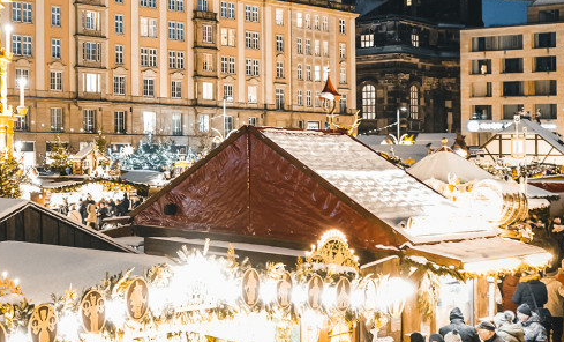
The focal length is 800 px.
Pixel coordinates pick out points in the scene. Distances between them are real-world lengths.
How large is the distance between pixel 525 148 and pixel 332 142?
2547cm

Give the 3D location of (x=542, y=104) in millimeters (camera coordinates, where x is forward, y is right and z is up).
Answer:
(75307, 23089, 6026)

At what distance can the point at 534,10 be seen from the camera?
7576 centimetres

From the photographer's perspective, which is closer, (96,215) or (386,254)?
(386,254)

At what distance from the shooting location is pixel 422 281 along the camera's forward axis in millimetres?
10788

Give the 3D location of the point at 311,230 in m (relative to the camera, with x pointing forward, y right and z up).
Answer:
(11.20, 0.39, -0.81)

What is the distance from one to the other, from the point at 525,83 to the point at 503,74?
2071 millimetres

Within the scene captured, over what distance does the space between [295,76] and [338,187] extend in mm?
63499

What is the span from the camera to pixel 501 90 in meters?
76.6

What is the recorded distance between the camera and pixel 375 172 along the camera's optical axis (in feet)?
40.9

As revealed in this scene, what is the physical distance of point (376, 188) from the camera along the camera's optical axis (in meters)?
11.7

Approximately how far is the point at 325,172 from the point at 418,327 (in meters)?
2.39

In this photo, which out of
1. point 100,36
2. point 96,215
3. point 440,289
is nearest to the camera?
point 440,289

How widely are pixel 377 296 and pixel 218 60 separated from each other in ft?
196

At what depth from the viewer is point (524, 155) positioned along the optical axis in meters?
34.7

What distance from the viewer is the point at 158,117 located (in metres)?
63.7

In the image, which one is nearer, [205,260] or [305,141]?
[205,260]

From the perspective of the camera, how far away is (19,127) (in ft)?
178

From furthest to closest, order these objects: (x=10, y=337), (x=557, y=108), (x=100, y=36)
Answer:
(x=557, y=108) → (x=100, y=36) → (x=10, y=337)

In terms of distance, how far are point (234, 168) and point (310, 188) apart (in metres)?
1.55

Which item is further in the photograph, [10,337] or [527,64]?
[527,64]

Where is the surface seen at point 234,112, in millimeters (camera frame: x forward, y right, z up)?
(68943, -4078, 5004)

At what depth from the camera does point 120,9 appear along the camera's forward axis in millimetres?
61148
